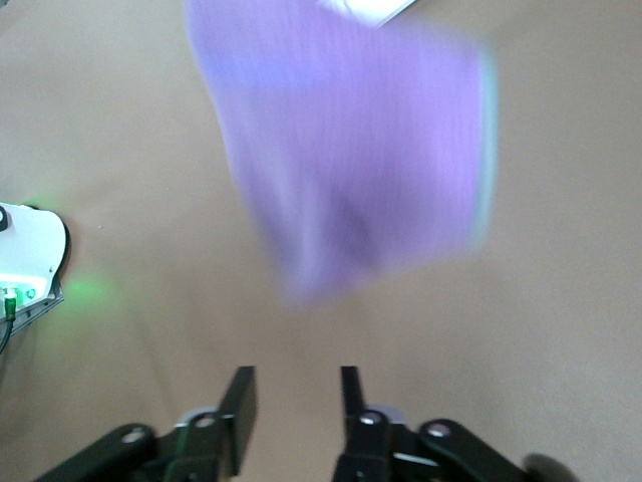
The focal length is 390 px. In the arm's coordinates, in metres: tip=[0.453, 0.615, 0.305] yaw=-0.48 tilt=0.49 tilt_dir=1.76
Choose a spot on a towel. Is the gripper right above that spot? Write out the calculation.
Towel: at (352, 162)
Where the gripper would land: (395, 359)
Offset right in the picture ≈ 0.008 m, after correcting for the viewing angle (in raw pixels, the point is left of the landing spot)
Offset up in the picture ≈ 0.143 m
Picture right, in the arm's axes = (cos(yaw), sin(yaw)) = (cos(-0.48), sin(-0.48)) = (0.887, -0.462)
Picture up, in the arm's axes = (-sin(yaw), cos(yaw)) = (0.462, 0.887)
Move = offset right * picture right + offset up * picture up = 0.008 * (0.887, -0.462) + 0.143 * (0.462, 0.887) = (0.073, 0.123) m
Goal = tip + move = (0.453, 0.615) + (0.073, 0.123) = (0.526, 0.738) m
Distance to move = sqrt(0.073^2 + 0.123^2) = 0.143 m
Lined up (within 0.02 m)? 0.143 >= 0.02, so no
